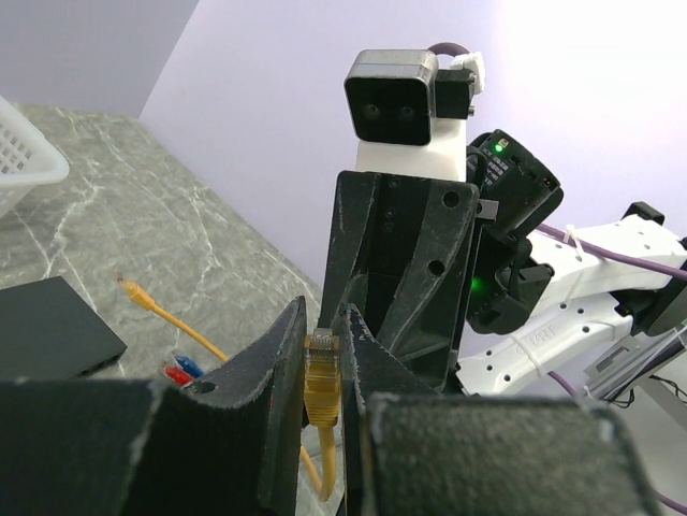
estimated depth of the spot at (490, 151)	26.3cm
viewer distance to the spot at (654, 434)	73.8cm
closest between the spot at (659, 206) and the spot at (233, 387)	The spot at (233, 387)
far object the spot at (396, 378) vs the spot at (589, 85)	The spot at (589, 85)
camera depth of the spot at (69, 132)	64.9cm
